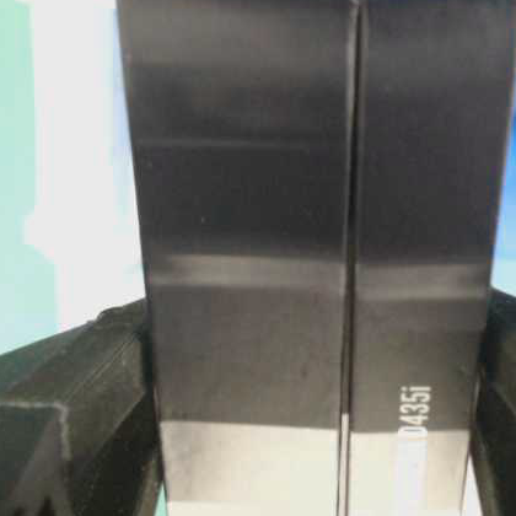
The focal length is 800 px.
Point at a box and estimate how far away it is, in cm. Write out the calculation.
Location: (317, 214)
Edge pixels: (143, 253), (492, 253)
Span in pixels = 492 - 143 = 349 px
Physical span ≈ 4.9 cm
Distance from the camera = focal length * physical span / span in pixels = 800 * 4.9 / 349 = 11.2 cm
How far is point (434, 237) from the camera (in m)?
0.11
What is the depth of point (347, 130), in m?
0.10
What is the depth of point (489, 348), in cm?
12.5
